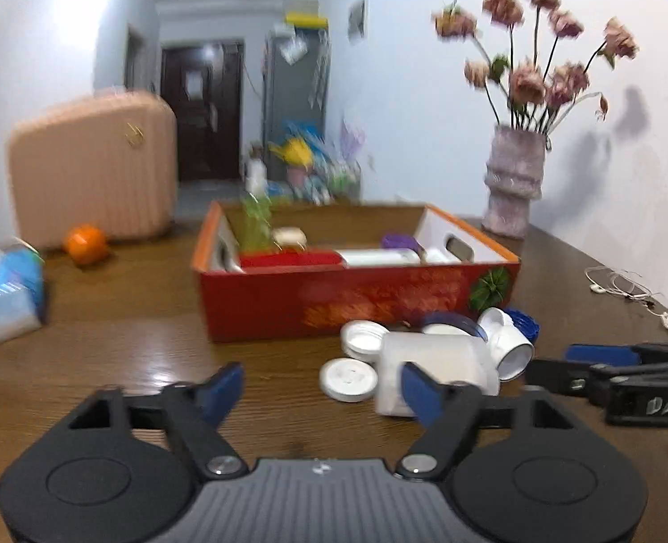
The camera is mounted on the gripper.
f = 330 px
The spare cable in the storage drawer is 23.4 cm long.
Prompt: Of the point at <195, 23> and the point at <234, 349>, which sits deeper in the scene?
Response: The point at <195, 23>

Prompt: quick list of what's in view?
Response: A red cardboard box, white round lids, a white bottle, a vase of flowers, an orange fruit, a pink case, white cables and gripper parts on or around a brown table.

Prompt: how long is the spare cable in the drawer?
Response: 23.4 cm

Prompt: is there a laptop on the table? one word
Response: No

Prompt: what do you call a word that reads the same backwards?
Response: A palindrome

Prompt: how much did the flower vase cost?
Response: Can't tell the vase's price from a photo.

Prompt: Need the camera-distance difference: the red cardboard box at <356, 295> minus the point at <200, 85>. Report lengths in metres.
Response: About -3.52 m

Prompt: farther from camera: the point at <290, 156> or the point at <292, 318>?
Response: The point at <290, 156>

